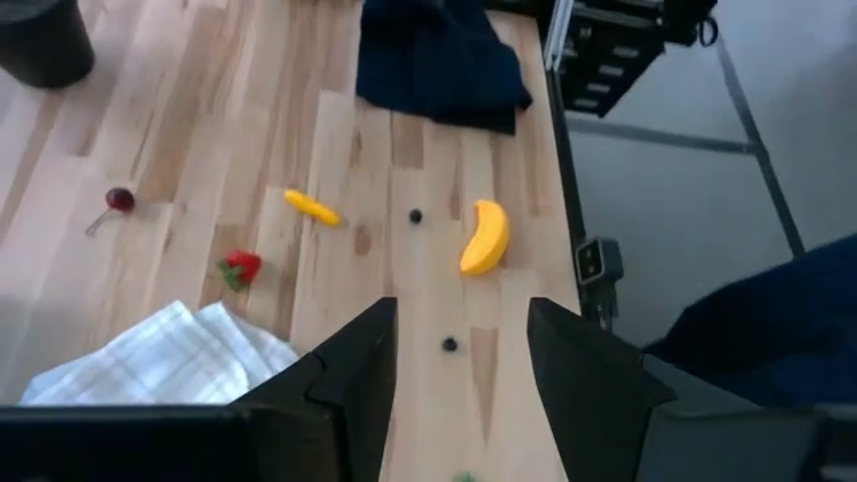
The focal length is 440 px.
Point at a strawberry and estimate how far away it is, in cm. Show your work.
Position in the image: (239, 267)
Edges: (226, 281), (256, 254)
Span in the image = √((256 - 226)² + (281 - 254)²) = 40 px
Actual span ≈ 3.7 cm
Distance = focal length · actual span / span in the image = 440 · 3.7 / 40 = 40.7 cm
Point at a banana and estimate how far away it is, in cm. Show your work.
Position in the image: (486, 247)
Edges: (477, 274), (496, 204)
Span in the image = √((496 - 477)² + (274 - 204)²) = 73 px
Actual span ≈ 8.4 cm
Distance = focal length · actual span / span in the image = 440 · 8.4 / 73 = 50.6 cm
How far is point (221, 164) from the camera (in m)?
0.478
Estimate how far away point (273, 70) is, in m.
0.542
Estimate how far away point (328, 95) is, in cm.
54.5
